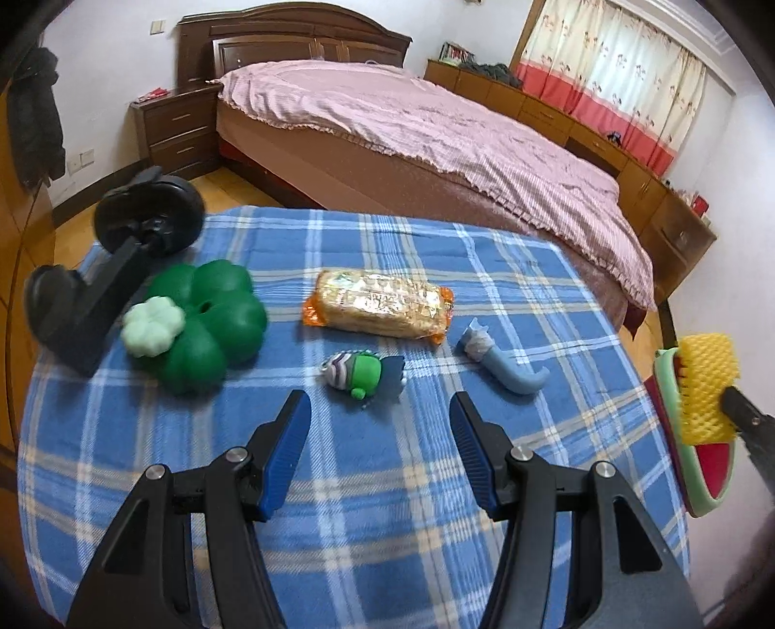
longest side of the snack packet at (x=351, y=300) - 98 mm
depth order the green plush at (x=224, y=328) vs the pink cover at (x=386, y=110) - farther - The pink cover
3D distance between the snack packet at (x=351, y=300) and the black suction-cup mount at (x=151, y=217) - 164 mm
